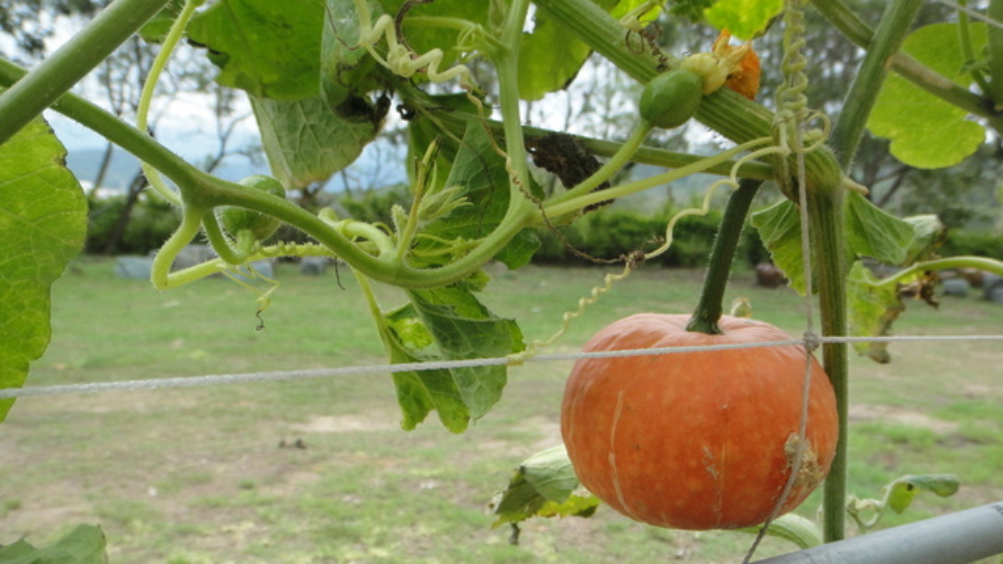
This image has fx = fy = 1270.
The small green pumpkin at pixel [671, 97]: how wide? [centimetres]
3.3 centimetres
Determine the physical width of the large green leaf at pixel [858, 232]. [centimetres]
11.7 centimetres
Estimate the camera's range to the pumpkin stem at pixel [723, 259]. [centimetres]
68.6 centimetres
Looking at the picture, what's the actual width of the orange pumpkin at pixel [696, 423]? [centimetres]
14.1 centimetres
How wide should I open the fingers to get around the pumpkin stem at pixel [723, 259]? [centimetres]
1.2 centimetres
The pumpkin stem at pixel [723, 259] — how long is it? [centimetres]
8.6 centimetres
